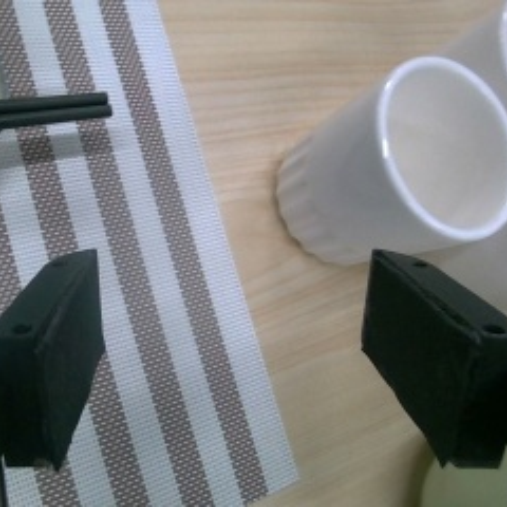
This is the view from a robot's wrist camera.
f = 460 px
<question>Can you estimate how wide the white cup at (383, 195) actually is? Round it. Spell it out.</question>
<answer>Six centimetres</answer>
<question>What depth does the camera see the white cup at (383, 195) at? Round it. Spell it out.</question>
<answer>Fourteen centimetres</answer>
